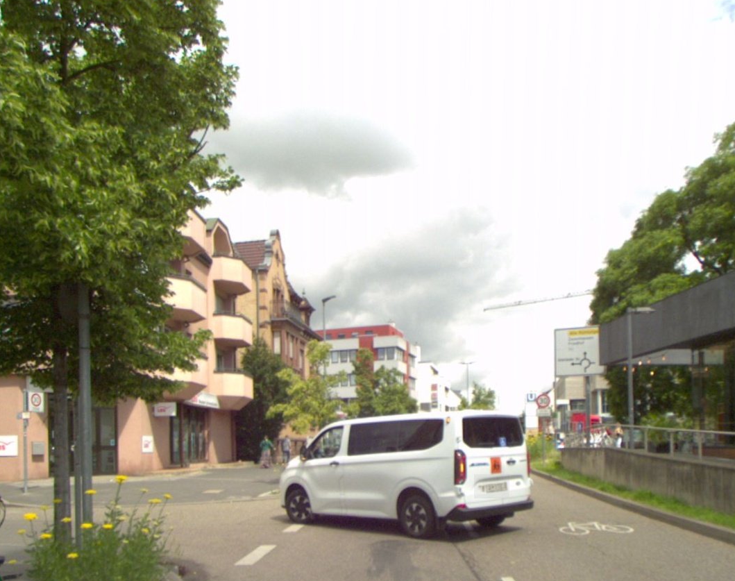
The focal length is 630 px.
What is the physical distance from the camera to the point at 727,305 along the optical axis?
52.5ft

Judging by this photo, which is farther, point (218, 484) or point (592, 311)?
point (592, 311)

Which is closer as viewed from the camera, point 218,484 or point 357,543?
point 357,543

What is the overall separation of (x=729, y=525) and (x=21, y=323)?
10.1 m

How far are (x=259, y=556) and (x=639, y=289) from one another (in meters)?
32.1

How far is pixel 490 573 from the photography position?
23.7ft

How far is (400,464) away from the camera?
31.4ft

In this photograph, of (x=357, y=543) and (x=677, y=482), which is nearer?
(x=357, y=543)

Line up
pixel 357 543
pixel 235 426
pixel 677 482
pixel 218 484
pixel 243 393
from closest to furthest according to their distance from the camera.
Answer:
pixel 357 543 → pixel 677 482 → pixel 218 484 → pixel 243 393 → pixel 235 426

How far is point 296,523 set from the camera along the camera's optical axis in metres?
11.3

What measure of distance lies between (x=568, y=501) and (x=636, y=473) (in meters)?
1.70

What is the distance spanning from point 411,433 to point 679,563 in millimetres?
4121

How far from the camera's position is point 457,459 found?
876cm

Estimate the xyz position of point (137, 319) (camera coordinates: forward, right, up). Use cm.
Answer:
(587, -211, -28)

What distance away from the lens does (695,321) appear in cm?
1711

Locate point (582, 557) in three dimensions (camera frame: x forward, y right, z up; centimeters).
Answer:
(795, 290, -352)

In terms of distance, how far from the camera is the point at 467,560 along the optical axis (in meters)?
8.14

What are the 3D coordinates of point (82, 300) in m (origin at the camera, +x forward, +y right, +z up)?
(3.91, -1.73, -0.07)

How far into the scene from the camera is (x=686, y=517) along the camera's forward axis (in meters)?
10.2

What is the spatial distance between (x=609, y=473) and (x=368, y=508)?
28.4 ft

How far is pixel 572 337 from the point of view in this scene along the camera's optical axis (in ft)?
77.5

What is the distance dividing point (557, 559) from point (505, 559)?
69 centimetres

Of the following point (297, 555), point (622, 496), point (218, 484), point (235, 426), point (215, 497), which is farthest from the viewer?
point (235, 426)
